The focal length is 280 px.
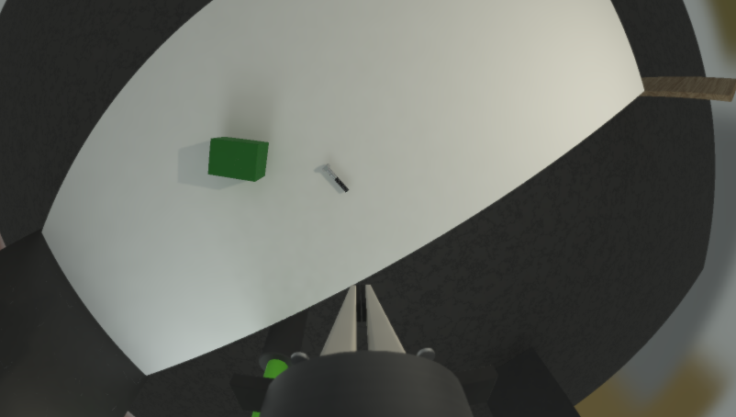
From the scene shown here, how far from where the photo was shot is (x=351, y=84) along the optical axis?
39.3 centimetres

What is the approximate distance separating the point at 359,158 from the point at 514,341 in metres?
2.14

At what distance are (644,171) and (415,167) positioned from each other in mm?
2512

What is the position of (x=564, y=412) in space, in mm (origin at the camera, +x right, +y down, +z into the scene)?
(1378, 1409, 1189)

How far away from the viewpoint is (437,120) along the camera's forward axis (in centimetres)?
41.7

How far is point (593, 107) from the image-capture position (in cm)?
41.9

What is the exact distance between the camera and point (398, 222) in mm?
462

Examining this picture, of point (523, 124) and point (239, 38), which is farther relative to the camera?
point (523, 124)

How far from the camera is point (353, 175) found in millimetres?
434

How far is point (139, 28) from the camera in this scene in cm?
99.7

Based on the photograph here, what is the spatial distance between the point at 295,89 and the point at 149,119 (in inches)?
11.42

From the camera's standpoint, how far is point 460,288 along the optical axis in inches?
63.15

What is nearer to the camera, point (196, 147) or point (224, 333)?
point (196, 147)

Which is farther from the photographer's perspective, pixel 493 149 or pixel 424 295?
pixel 424 295

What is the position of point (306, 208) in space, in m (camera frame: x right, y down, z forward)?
(-0.100, -0.001, 0.444)

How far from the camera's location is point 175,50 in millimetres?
346

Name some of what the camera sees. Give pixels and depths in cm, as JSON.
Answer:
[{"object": "bolt", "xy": [335, 177], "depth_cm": 42.3}, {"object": "block", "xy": [238, 158], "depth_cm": 36.2}]

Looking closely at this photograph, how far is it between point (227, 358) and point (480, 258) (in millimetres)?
1937
